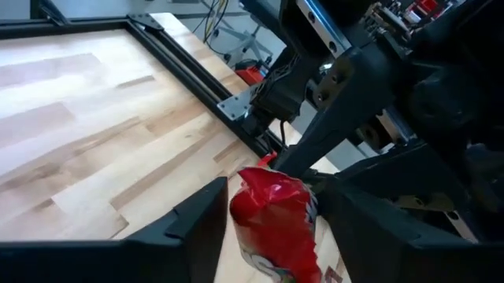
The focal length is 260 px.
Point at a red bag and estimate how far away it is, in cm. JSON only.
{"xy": [273, 203], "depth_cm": 9.0}
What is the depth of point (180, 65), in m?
0.57
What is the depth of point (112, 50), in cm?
50.8
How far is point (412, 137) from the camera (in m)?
0.12
